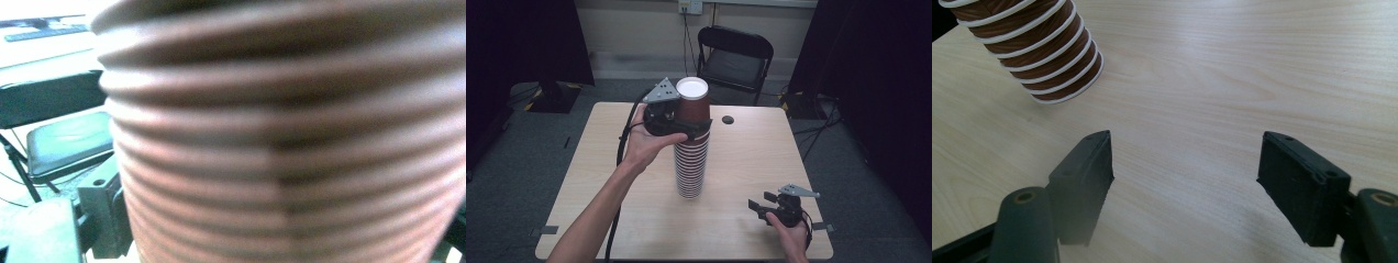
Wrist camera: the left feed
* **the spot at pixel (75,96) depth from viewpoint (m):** 0.84
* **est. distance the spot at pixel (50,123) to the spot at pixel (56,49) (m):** 0.44
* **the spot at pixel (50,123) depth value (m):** 1.15
